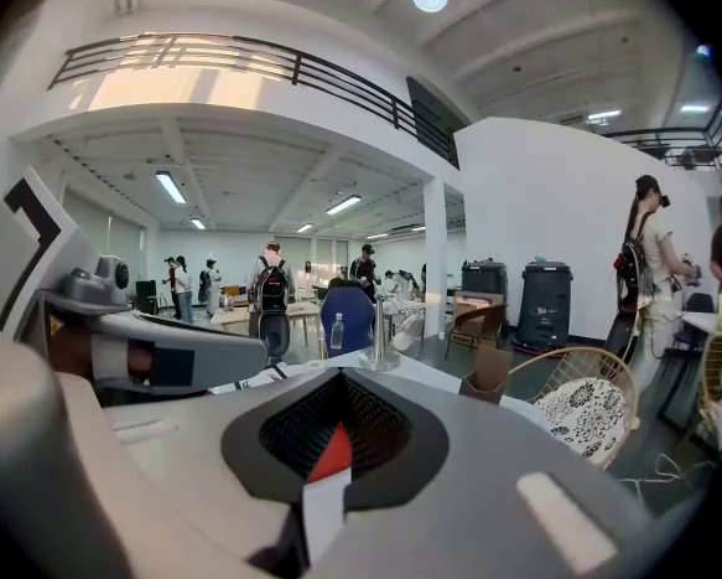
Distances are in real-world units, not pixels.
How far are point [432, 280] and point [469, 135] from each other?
My estimate is 2.70 m.
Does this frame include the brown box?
yes
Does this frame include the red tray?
no
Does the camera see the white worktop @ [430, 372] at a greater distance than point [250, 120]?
no
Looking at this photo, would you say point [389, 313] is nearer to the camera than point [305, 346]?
yes
